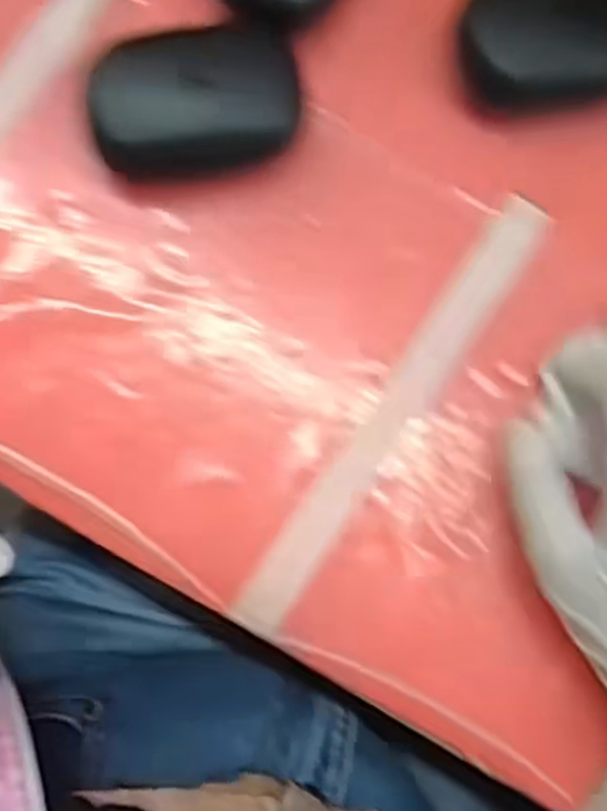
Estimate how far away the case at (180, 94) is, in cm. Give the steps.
Opposite edges: (85, 102), (301, 102)
True size ≈ 8.4 cm
Size in pixels = 301 - 85 = 216 px
Focal length ≈ 830 px
Depth = focal length * true size / size in pixels = 830 * 8.4 / 216 = 32.3 cm
